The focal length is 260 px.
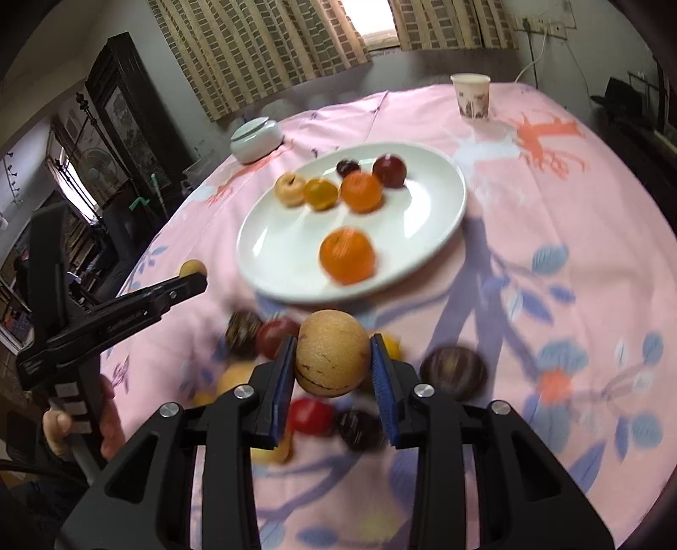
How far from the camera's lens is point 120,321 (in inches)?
4.36

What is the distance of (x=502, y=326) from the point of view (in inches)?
5.96

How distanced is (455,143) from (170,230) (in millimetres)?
571

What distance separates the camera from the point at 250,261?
26.8 centimetres

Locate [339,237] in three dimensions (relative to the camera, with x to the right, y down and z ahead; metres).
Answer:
(0.003, -0.030, 0.204)

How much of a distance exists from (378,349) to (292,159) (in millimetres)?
469

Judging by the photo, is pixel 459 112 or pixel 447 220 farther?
pixel 459 112

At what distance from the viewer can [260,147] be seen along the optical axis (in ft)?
1.801

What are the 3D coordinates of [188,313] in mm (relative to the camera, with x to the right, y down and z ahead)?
(-184, 46, 289)

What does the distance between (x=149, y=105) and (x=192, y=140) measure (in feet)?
1.383

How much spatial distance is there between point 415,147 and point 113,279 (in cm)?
250.2

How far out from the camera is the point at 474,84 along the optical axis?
287 mm

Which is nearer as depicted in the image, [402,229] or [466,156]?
[402,229]

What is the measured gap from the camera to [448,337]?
0.165 metres

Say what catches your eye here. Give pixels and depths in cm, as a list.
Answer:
- large tan pear (332,352): 10.1 cm
- plate (275,250): 29.0 cm

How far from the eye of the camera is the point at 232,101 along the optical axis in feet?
3.340

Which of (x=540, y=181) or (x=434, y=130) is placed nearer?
(x=540, y=181)

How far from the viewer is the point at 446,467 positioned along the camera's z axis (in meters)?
0.044
